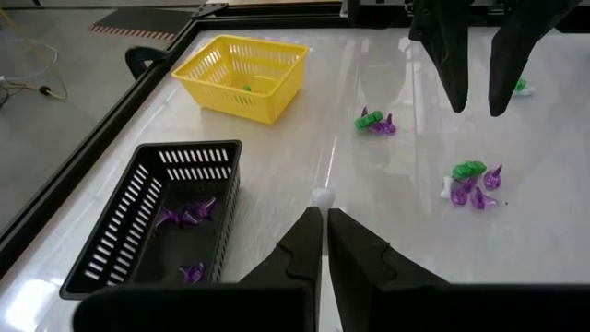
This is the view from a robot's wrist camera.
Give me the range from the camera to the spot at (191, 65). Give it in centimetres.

approx. 40.5 cm

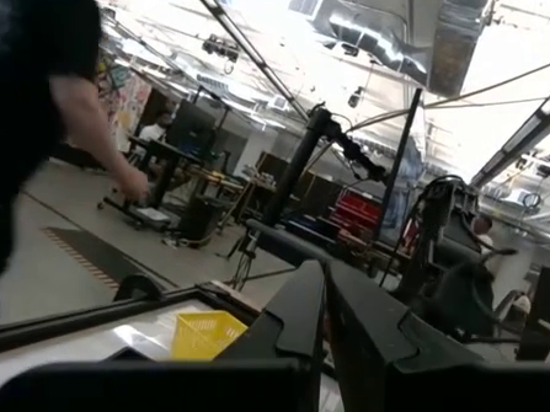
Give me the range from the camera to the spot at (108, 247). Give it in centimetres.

approx. 341.2 cm

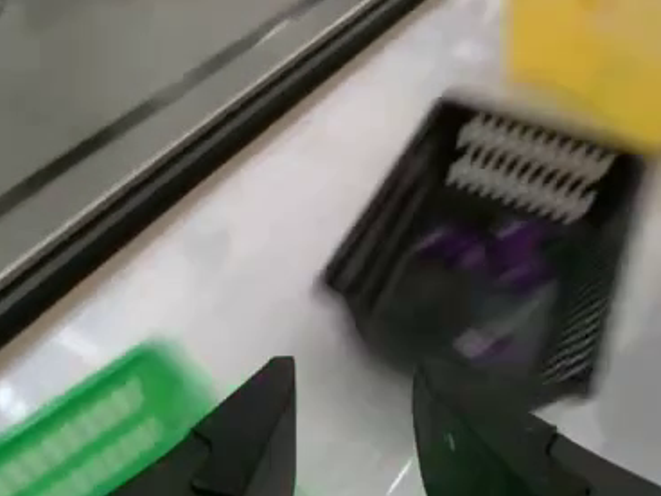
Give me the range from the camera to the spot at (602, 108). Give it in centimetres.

approx. 38.8 cm

